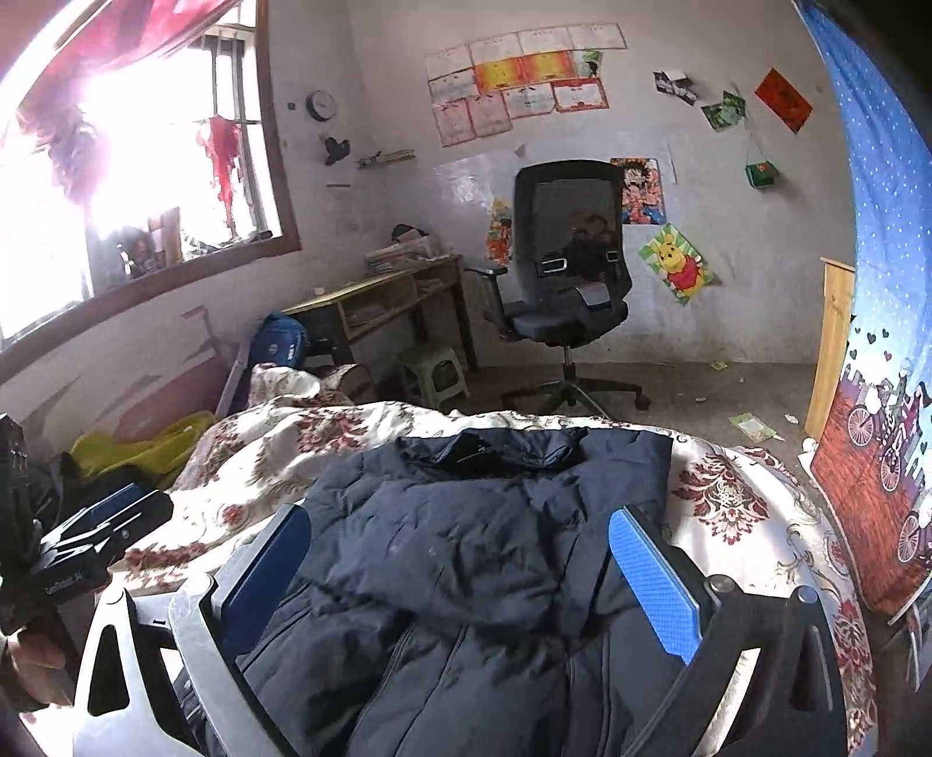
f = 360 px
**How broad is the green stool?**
It measures about 314 millimetres.

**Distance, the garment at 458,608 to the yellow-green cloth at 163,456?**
~864 millimetres

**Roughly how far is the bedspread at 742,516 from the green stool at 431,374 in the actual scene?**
~1537 millimetres

